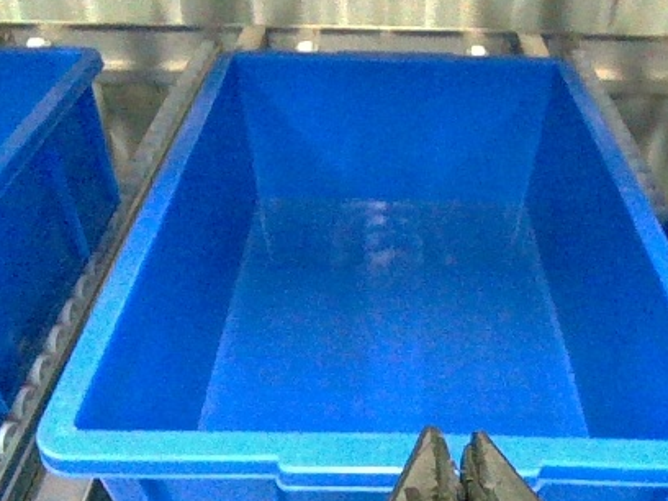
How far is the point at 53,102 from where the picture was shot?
54.9cm

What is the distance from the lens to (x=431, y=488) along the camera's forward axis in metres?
0.072

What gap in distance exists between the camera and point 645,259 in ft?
1.234

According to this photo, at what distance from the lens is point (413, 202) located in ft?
2.362

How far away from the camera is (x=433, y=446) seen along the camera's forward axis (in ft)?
0.274

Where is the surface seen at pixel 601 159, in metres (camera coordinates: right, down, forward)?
(0.197, -0.067, 0.474)

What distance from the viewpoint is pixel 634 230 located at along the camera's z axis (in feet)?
1.305

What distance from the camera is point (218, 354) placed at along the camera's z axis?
0.547 meters

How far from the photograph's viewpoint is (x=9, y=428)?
0.456 meters

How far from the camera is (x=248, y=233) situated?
67.3 cm
